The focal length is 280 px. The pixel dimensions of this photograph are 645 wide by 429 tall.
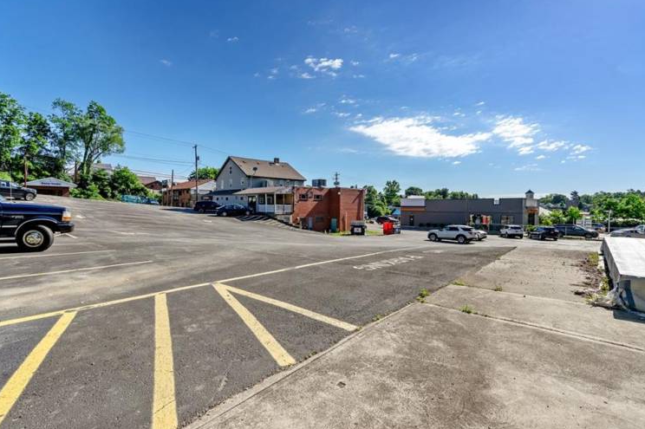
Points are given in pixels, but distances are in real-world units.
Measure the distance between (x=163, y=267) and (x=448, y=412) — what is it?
8283mm

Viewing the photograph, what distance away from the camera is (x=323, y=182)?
44.6m

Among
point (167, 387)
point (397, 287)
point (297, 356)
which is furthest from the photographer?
point (397, 287)

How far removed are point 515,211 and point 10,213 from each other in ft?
182

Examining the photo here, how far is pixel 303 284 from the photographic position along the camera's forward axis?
7.07 m

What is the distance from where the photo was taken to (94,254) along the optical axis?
975 cm

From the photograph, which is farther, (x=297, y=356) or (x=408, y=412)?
(x=297, y=356)

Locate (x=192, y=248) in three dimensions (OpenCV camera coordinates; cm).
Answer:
(-588, 153, 1243)

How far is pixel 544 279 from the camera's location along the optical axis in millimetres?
8379

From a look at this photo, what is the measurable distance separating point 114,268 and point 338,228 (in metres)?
33.4

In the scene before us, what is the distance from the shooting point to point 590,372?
3464 millimetres

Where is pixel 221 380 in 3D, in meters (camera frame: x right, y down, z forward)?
(-1.14, 1.87, 3.12)

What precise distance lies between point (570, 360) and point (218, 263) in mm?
8802

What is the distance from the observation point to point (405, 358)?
3.73 metres

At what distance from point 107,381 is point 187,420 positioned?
1.21m

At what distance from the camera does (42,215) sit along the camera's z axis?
930cm

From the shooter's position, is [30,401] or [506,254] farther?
[506,254]

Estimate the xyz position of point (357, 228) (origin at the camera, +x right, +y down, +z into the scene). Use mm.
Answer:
(4564, 1851, 37107)

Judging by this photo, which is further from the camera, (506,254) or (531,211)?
(531,211)

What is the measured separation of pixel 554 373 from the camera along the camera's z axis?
3.41m

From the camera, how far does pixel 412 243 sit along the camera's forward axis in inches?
958

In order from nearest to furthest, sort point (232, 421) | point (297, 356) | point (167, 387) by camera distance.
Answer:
1. point (232, 421)
2. point (167, 387)
3. point (297, 356)

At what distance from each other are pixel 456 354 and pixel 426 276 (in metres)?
4.77
